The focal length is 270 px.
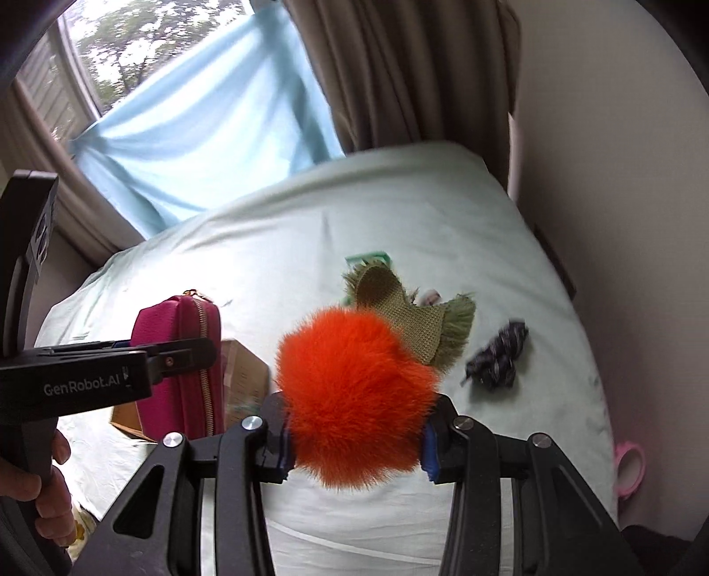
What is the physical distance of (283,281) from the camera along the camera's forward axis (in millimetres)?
520

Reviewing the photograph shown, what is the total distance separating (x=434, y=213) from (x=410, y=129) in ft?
1.21

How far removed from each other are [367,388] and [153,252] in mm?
1078

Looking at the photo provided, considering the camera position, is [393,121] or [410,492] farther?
[393,121]

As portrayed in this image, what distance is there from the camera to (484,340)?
1.127ft

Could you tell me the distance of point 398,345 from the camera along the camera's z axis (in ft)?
0.30

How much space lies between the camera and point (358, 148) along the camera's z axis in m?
0.69

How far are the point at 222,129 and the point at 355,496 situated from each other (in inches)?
43.45

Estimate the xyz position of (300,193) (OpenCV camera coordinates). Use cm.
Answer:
(-14.1, -27.8, 64.6)

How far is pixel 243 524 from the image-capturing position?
0.130ft

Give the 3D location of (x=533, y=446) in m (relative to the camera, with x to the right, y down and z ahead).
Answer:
(0.054, 0.043, 0.061)

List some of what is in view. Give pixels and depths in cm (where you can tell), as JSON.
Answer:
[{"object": "pink ring", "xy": [629, 470]}, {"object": "blue cloth", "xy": [200, 133], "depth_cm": 75.0}, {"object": "pouch", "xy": [164, 407]}]

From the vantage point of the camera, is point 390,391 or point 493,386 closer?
point 390,391

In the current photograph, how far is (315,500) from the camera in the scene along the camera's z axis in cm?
27.9

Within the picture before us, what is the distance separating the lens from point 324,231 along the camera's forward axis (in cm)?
56.9

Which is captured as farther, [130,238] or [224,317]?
[130,238]

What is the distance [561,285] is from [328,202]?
52.3cm

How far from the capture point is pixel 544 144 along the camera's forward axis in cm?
46.1
